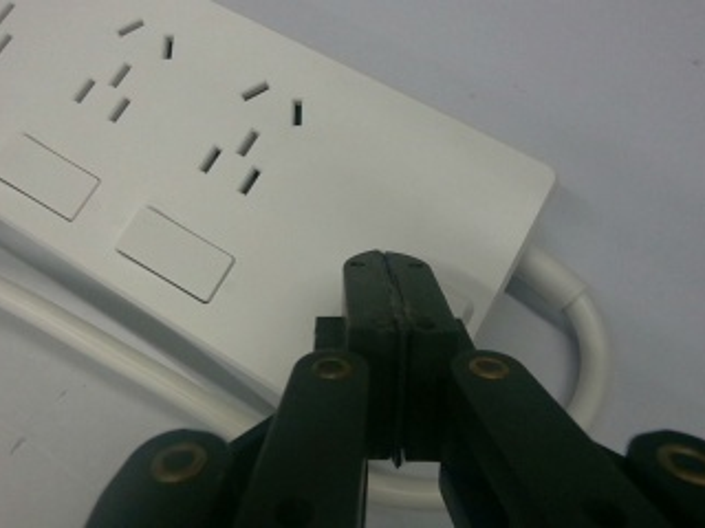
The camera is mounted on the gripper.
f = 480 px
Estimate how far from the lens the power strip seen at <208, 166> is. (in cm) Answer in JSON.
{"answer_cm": 12.8}
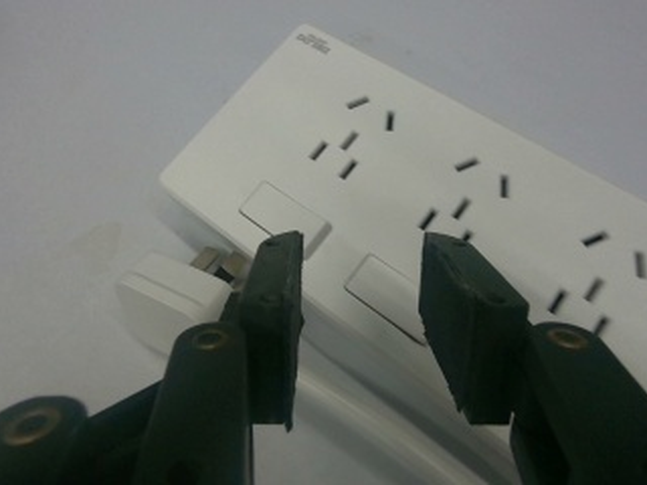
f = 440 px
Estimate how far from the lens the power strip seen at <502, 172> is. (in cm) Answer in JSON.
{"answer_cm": 14.1}
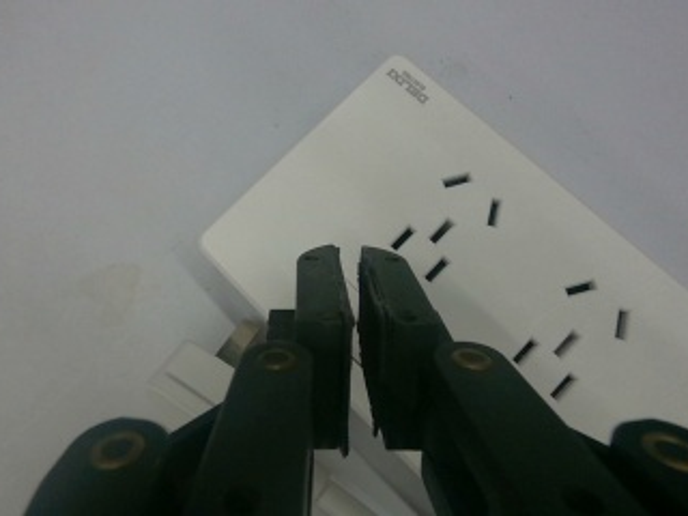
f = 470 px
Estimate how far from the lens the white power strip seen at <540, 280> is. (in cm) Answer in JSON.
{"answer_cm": 13.0}
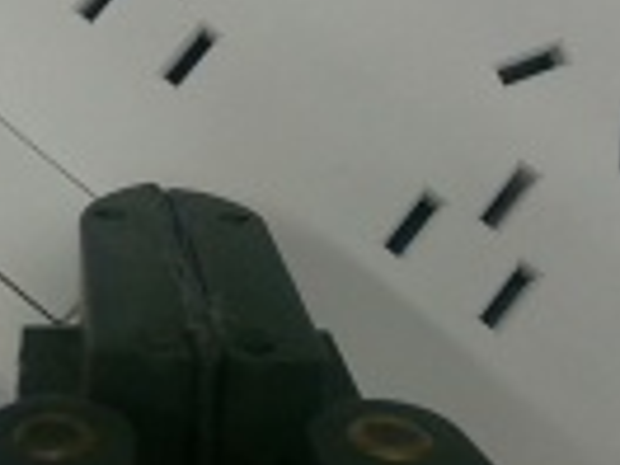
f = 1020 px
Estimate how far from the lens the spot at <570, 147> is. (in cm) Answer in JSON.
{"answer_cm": 12.3}
